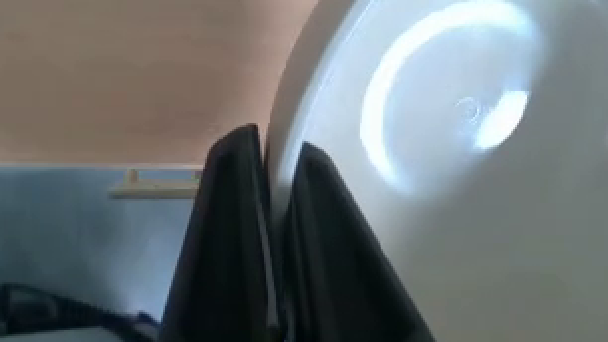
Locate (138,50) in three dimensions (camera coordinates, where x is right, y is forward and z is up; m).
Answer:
(-0.057, 0.216, 0.041)

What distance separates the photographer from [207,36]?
23.4 cm

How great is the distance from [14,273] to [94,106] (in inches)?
28.35

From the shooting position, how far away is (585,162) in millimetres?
183

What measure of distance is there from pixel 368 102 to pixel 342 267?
7.5cm

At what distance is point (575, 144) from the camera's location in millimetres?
183

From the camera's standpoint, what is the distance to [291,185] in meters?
0.103

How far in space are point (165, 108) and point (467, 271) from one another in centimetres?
11.2

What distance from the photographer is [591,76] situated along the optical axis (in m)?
0.178

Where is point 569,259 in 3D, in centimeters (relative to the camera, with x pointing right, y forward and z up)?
(7.0, 18.2, -2.4)

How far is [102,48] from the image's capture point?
0.684 ft

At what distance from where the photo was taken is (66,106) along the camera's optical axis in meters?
0.200

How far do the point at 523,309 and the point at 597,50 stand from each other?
68 millimetres

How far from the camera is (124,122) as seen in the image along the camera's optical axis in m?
0.213

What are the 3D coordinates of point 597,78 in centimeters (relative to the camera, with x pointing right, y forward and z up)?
(7.5, 17.8, 2.4)

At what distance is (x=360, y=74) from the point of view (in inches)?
5.97
